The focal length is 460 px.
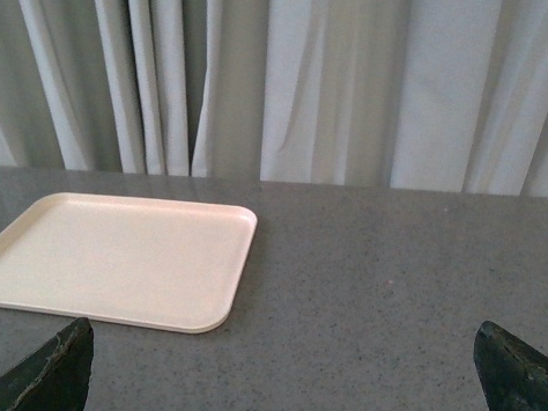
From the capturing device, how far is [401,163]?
648 mm

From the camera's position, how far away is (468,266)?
51.8 cm

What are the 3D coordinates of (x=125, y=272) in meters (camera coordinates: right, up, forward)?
(-0.165, -0.075, 0.500)

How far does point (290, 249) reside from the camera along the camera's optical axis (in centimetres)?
54.4

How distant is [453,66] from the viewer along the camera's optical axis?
55.6cm

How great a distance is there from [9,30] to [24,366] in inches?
28.18

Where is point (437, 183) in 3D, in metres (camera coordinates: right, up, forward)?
(0.224, 0.029, 0.648)

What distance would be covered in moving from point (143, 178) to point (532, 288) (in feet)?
1.764

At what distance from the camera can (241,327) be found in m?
0.428

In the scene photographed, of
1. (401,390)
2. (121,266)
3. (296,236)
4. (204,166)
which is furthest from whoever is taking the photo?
(204,166)

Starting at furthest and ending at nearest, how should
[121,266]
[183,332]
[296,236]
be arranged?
[296,236] > [121,266] > [183,332]

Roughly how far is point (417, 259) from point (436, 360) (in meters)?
0.151

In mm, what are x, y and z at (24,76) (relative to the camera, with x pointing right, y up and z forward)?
(-376, 194, 680)

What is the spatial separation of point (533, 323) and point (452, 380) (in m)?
0.120

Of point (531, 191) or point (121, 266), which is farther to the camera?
point (531, 191)

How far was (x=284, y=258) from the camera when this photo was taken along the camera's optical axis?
0.526 metres

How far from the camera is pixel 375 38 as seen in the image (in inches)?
22.68

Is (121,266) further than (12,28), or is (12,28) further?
(12,28)

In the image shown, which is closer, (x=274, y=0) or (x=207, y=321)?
(x=207, y=321)

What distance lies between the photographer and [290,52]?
0.559 metres

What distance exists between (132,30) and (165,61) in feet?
0.192

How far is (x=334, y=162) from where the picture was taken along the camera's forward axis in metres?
0.665

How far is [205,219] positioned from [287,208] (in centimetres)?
11.2
